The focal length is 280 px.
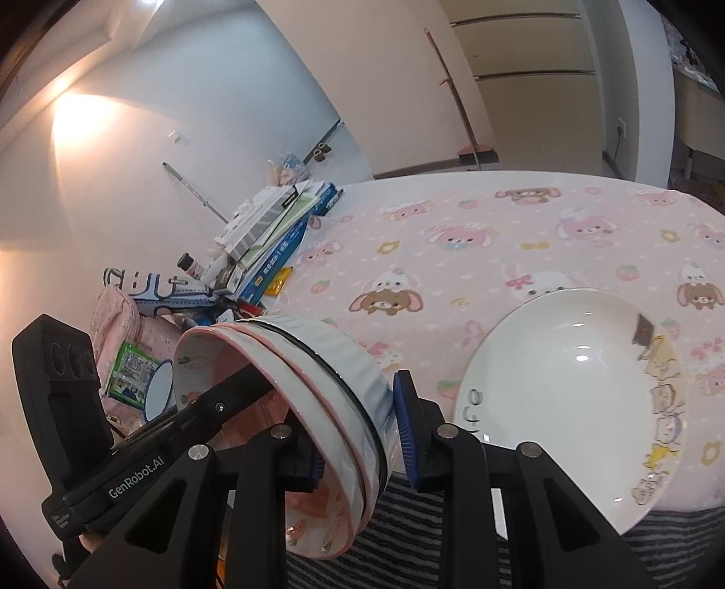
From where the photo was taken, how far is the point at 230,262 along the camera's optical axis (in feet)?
1.658

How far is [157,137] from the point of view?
149.4 cm

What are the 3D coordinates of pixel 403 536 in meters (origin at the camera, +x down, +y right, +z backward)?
(0.179, 0.032, -0.159)

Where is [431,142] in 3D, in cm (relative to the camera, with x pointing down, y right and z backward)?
(-101.4, 42.7, -147.7)

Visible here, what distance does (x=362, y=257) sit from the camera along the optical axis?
403mm

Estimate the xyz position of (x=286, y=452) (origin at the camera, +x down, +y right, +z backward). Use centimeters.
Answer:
(4.4, -2.3, -7.3)

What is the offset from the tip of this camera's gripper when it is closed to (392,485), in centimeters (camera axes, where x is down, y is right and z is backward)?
(11.3, 2.4, -6.7)

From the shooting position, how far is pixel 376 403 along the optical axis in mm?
100

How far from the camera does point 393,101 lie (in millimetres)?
1318

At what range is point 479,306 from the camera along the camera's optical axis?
0.275m

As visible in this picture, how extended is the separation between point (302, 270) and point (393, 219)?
0.171 m

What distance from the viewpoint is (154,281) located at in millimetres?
431

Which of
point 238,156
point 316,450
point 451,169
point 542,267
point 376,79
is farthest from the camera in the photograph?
point 238,156

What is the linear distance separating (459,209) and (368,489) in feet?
1.232

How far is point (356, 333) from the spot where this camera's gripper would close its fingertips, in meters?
0.203

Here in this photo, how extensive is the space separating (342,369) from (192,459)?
60 millimetres

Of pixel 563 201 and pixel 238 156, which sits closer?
pixel 563 201

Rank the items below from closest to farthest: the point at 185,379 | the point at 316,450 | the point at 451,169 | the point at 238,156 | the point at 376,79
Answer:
the point at 316,450 < the point at 185,379 < the point at 376,79 < the point at 451,169 < the point at 238,156

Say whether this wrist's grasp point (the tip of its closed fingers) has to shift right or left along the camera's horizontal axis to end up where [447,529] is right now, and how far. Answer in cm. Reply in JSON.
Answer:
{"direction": "right", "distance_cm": 1.8}

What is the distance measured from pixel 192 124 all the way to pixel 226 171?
59.8cm

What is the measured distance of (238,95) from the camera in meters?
2.013

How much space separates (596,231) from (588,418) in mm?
225

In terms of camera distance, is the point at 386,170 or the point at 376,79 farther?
the point at 386,170

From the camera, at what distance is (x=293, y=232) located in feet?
1.623

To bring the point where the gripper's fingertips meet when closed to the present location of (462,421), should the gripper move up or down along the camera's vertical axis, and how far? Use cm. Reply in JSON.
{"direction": "down", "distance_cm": 4.8}

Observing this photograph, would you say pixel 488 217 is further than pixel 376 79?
No

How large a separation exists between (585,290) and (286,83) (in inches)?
143.79
